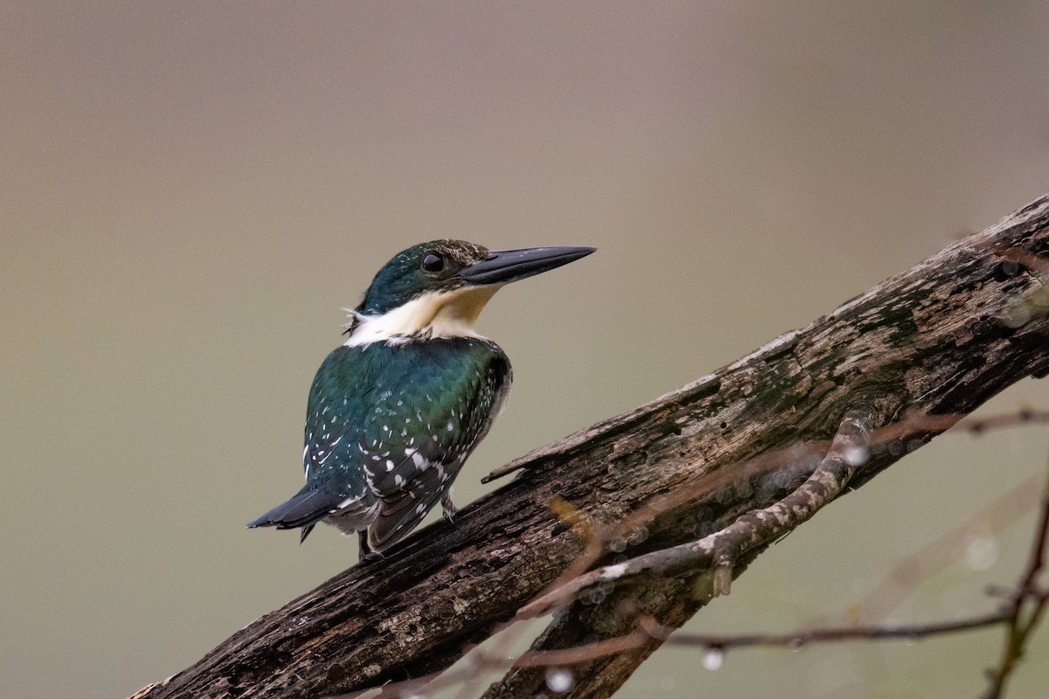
(1) I'd like the distance from the camera to the bare branch fork at (741, 529).
Solution: ~438mm
